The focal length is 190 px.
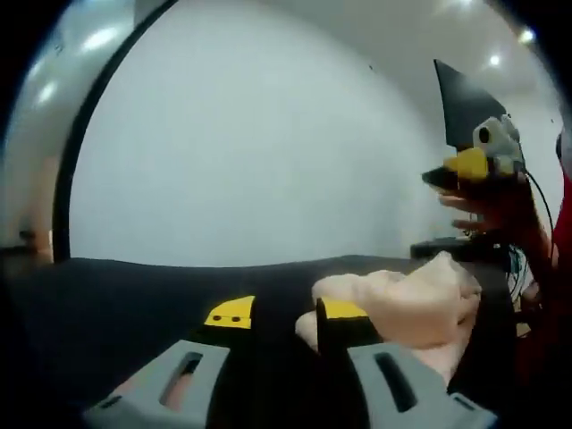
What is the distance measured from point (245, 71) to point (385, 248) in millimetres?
1214

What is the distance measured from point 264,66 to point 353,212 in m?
0.842

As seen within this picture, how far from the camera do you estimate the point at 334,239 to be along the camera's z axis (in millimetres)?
838

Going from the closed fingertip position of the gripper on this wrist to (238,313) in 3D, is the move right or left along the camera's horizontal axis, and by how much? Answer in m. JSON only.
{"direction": "left", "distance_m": 0.025}

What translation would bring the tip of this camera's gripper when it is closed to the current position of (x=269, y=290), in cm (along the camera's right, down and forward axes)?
(-3.9, 9.7, 22.1)

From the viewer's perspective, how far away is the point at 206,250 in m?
0.559

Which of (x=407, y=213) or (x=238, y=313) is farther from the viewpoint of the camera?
(x=407, y=213)

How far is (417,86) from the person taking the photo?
1.307 meters

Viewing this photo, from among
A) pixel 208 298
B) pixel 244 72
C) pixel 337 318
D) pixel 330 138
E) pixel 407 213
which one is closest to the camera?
pixel 337 318

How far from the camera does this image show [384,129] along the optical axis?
110.7 centimetres

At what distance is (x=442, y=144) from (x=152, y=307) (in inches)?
101.35

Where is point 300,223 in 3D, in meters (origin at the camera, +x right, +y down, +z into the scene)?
(0.039, 0.036, 0.749)

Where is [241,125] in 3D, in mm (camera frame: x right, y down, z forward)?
(-183, -332, 633)

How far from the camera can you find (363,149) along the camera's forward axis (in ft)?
3.190

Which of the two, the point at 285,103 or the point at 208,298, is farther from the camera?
the point at 285,103

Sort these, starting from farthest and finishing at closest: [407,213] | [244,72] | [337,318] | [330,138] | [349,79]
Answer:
[407,213], [349,79], [330,138], [244,72], [337,318]

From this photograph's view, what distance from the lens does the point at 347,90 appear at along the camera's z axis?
0.951 meters

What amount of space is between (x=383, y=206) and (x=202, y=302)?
106.6 cm

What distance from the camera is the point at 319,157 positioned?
81.2cm

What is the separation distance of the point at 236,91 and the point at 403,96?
1668mm

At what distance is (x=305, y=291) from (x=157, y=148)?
0.602 metres

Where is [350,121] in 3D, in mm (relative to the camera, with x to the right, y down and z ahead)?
(338, -525, 941)

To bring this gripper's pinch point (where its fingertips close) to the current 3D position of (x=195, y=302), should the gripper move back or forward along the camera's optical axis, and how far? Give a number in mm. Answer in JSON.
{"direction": "forward", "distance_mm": 122}

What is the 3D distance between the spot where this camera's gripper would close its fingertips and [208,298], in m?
0.223

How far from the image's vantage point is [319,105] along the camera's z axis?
0.834 m

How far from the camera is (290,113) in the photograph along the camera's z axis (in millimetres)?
746
